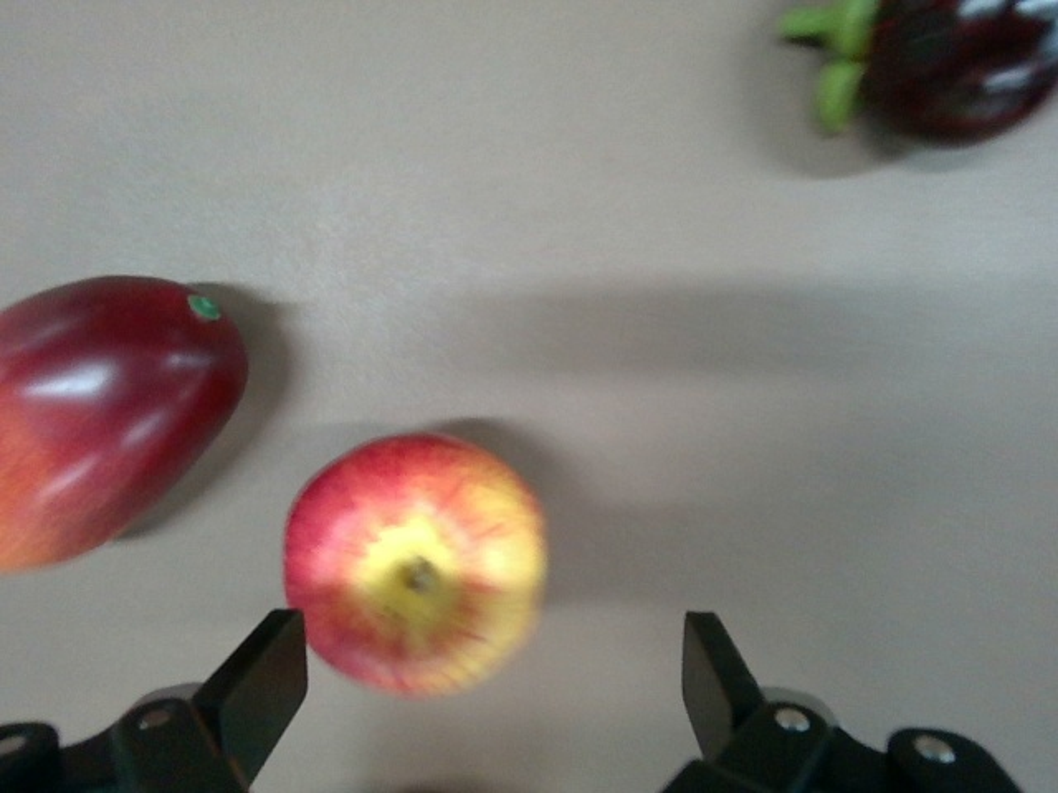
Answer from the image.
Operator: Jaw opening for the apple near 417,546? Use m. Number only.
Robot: 0.071
